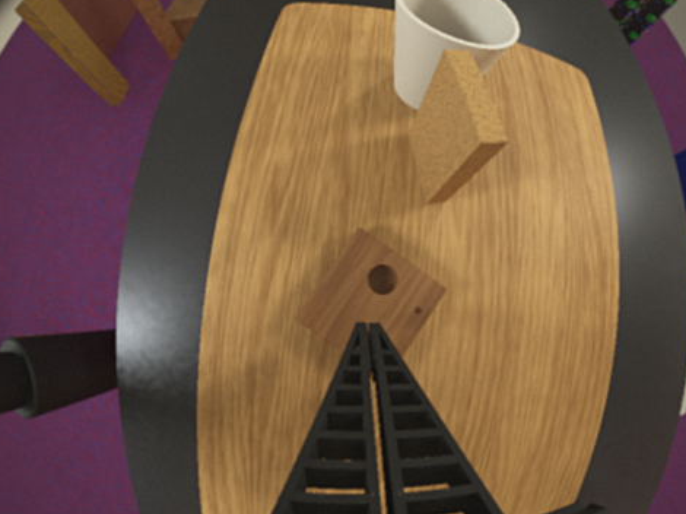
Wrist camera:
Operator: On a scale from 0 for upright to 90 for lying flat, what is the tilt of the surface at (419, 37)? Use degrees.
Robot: 8
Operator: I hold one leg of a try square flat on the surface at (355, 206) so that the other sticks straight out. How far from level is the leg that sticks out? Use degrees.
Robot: 90
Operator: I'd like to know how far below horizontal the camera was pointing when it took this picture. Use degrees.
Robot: 82
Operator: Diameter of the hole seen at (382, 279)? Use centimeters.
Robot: 2.0
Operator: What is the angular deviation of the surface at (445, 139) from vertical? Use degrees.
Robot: 0
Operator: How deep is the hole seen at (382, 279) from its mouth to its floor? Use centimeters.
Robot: 1.2
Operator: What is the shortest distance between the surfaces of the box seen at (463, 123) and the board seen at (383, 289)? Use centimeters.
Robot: 4.7
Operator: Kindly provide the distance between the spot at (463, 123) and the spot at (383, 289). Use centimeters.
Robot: 11.9
